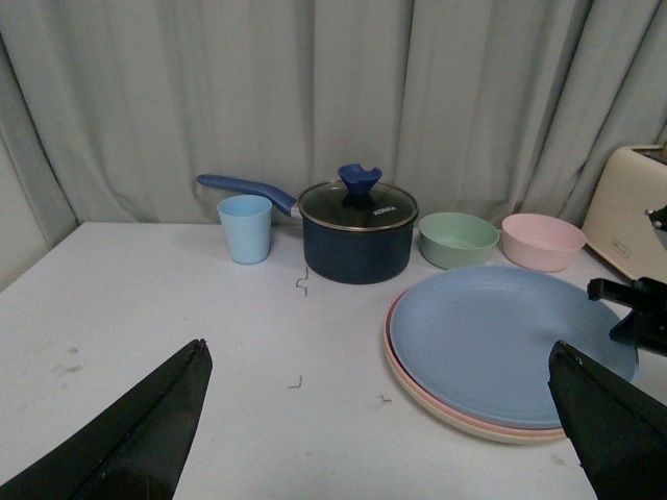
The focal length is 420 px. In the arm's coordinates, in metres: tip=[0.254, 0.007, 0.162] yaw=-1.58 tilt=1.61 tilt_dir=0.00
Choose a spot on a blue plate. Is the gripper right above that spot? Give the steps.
Blue plate: at (475, 330)
Going straight down, the gripper lands: below the picture
Offset right in the picture ≈ 0.162 m
Offset up in the picture ≈ 0.304 m
Picture right, in the arm's axes = (cos(yaw), sin(yaw)) = (cos(-1.58), sin(-1.58)) = (-0.009, -1.000)
Picture up, in the arm's axes = (-sin(yaw), cos(yaw)) = (1.000, -0.009)
Move = offset right × picture right + offset up × picture up = 0.162 × (-0.009, -1.000) + 0.304 × (1.000, -0.009) = (0.303, -0.165) m
Goal = tip + move = (0.254, 0.007) + (0.303, -0.165) = (0.557, -0.158) m
Distance to move = √(0.303² + (-0.165)²) = 0.345 m
Lined up (within 0.02 m)? 0.345 ≥ 0.02, so no
